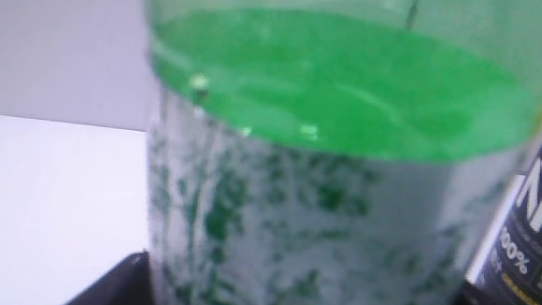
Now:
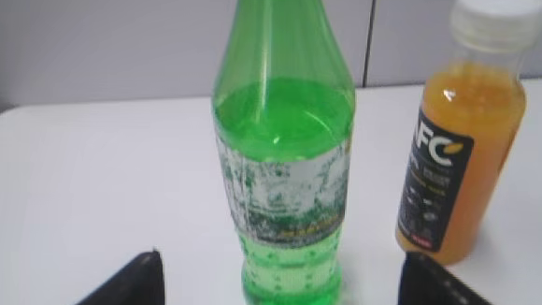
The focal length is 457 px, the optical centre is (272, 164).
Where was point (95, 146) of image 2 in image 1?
out of view
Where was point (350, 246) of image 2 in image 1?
out of view
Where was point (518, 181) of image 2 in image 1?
out of view
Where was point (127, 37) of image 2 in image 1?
[57, 35]
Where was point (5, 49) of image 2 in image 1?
out of view
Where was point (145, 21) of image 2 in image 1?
[87, 18]
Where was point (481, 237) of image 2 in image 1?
out of view
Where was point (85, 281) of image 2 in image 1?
out of view
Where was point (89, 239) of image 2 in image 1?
out of view
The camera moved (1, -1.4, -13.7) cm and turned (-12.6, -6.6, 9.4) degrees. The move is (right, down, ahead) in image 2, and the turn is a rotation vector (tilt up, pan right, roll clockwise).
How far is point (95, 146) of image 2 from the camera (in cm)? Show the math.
Match in image 1: out of view, so can't triangulate
Estimated depth ≈ 39.2 cm
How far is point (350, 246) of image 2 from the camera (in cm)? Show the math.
Match in image 1: out of view, so can't triangulate
Estimated depth ≈ 30.5 cm
